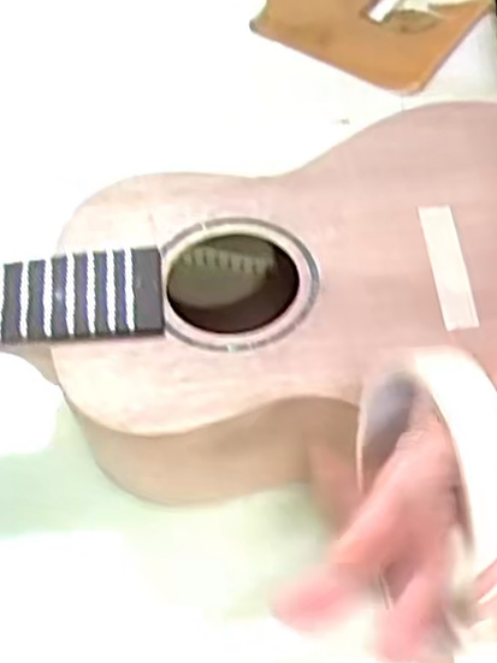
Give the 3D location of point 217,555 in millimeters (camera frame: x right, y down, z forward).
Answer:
(-15, 102, 413)

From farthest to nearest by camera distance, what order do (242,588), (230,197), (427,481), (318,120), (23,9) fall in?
(23,9), (318,120), (230,197), (242,588), (427,481)

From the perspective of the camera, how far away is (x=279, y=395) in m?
0.383

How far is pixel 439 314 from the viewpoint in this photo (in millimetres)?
406

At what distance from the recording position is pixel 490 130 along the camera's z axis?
468 mm

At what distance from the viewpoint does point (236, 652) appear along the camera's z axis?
0.387 m

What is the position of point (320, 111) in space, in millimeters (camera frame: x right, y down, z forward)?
(46, -133, 594)

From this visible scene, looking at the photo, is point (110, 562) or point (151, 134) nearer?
point (110, 562)

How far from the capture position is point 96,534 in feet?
1.396

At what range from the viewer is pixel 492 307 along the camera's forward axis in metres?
0.403

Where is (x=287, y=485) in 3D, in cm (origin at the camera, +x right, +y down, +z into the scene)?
(1.8, 7.3, 43.2)

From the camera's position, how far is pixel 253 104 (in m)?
0.608

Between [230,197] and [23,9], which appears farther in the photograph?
[23,9]

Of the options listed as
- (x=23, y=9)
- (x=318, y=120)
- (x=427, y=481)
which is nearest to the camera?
(x=427, y=481)

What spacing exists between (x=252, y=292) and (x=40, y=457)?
0.462 ft

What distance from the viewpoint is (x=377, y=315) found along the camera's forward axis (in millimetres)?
405

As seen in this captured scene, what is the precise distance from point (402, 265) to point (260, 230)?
69 mm

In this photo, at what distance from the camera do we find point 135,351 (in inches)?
15.92

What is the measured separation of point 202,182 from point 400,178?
0.094 metres

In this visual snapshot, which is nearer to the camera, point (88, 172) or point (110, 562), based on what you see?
point (110, 562)

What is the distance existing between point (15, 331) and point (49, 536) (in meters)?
0.095

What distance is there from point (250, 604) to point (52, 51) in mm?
406

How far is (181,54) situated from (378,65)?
0.419 feet
